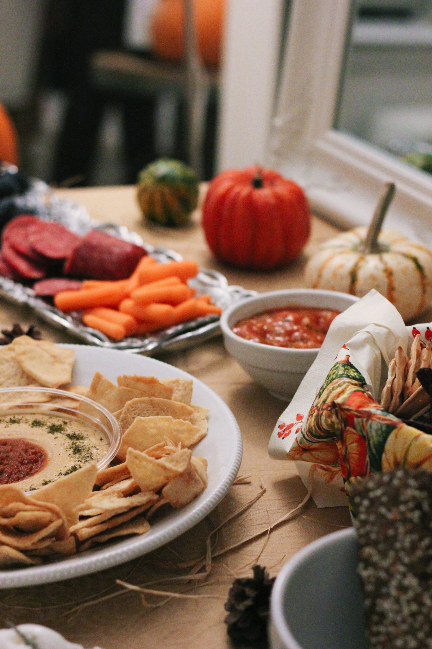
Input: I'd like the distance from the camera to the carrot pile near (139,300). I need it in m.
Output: Roughly 1.148m.
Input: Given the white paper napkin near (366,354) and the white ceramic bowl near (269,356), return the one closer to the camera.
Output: The white paper napkin.
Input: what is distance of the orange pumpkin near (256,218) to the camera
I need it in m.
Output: Roughly 1.351m.
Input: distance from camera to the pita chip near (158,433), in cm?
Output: Roughly 88.9cm.
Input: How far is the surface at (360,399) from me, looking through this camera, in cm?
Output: Roughly 78.2cm.
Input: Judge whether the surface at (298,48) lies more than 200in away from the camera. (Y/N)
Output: N.
